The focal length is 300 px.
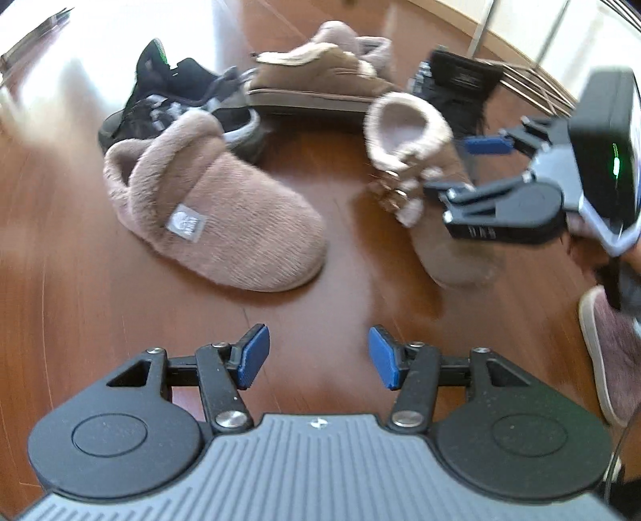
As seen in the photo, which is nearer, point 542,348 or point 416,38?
point 542,348

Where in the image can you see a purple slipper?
(613, 353)

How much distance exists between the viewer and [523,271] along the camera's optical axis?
0.35 meters

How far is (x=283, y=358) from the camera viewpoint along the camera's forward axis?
0.27 m

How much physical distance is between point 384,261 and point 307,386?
16.1cm

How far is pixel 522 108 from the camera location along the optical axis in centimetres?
55.9

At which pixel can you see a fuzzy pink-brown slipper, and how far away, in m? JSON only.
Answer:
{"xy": [224, 216], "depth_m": 0.254}

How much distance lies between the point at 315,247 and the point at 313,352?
10.2 cm

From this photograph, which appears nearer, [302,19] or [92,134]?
[92,134]

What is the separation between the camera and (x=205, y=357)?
0.09m

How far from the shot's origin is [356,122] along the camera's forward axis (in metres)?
0.40

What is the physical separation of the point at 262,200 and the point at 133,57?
74.0 cm

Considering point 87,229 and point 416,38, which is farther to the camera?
point 416,38

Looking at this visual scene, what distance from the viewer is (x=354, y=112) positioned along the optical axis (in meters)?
0.36

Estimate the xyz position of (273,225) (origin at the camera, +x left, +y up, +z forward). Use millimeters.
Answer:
(43, 32, 267)

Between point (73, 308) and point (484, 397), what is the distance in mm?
399

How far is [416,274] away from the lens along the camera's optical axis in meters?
0.33

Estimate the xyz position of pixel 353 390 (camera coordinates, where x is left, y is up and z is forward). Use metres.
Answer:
(-0.032, -0.124, 0.262)

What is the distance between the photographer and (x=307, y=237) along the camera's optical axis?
0.28m
